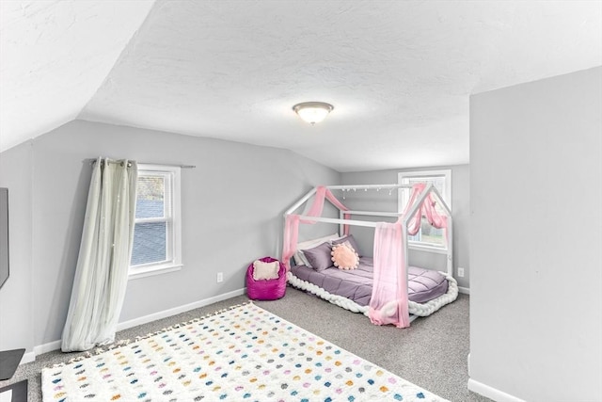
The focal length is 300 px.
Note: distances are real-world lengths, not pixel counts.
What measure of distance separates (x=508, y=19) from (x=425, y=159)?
298 cm

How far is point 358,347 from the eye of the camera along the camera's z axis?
2787 millimetres

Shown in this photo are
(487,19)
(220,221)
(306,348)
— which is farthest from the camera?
(220,221)

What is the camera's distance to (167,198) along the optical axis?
360 cm

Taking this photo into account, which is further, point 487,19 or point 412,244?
point 412,244

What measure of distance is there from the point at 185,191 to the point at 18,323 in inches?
74.3

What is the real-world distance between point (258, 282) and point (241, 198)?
46.8 inches

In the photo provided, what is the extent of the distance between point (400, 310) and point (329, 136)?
220cm

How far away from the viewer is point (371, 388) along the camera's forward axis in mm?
2195

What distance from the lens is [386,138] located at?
12.0ft

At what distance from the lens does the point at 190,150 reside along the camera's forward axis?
3654mm

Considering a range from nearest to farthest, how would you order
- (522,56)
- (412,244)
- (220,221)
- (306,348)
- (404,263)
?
(522,56) → (306,348) → (404,263) → (220,221) → (412,244)

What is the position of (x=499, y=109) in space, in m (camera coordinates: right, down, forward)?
(1.38, -0.63, 2.05)

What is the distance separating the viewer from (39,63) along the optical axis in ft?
3.30

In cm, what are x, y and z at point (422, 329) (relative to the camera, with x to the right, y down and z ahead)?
(130, 136, 316)

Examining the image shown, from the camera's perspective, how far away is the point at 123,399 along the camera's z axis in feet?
6.96

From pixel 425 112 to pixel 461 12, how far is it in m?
1.47

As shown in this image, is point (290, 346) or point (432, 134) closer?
point (290, 346)

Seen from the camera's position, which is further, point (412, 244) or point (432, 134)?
point (412, 244)

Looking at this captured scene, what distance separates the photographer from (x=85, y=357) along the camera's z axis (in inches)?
104

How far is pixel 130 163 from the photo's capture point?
3.09 meters

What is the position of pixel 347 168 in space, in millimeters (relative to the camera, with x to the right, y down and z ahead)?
(849, -601, 5398)

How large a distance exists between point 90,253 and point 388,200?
4.18m
